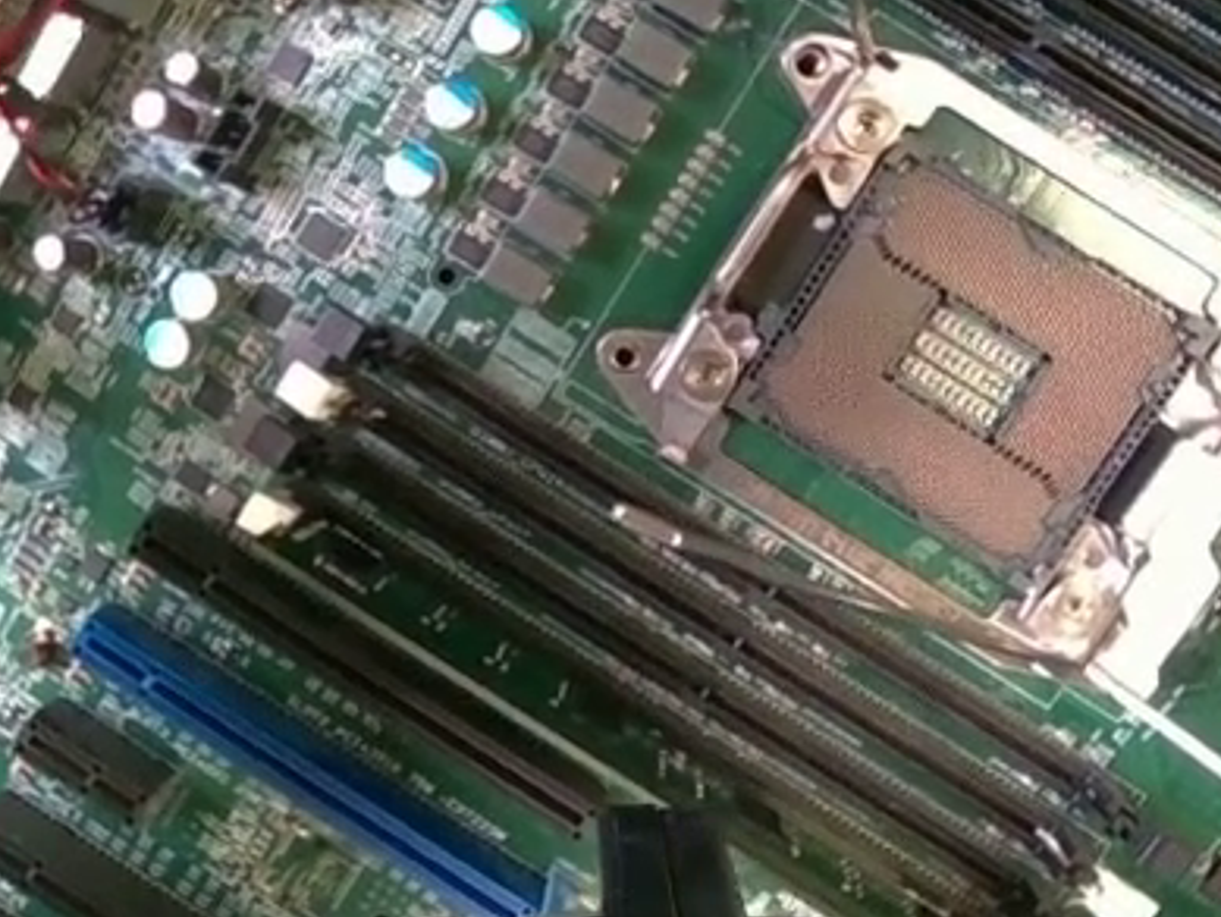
> the empty processor socket near (955,359) how wide
Tell me briefly.
Side to side, the width of the empty processor socket near (955,359) is about 59 mm.
> Can you tell how far the empty processor socket near (955,359) is from the camera? Tell me briefly.
The camera is separated from the empty processor socket near (955,359) by 200 mm.
